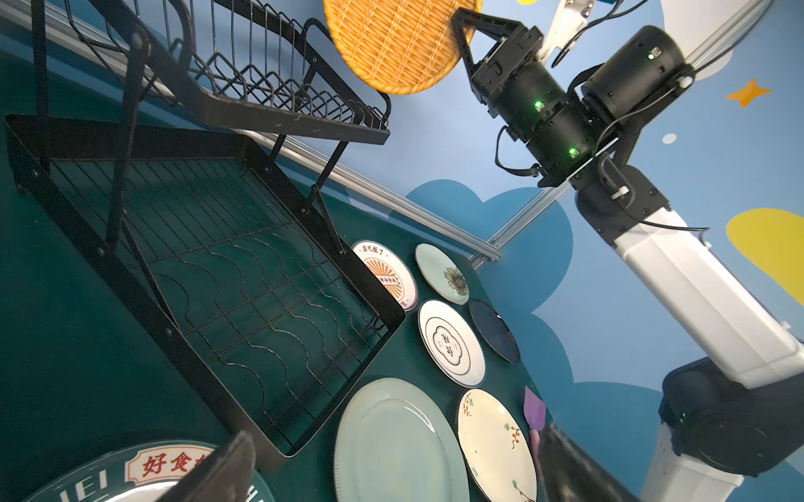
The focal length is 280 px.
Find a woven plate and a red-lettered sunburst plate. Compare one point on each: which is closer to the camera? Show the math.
Woven plate: pixel (392, 37), depth ≈ 32.9 cm
Red-lettered sunburst plate: pixel (392, 272), depth ≈ 62.7 cm
Depths: 32.9 < 62.7
Closer: woven plate
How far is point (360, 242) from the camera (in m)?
0.614
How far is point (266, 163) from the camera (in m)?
0.492
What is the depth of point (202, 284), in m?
0.345
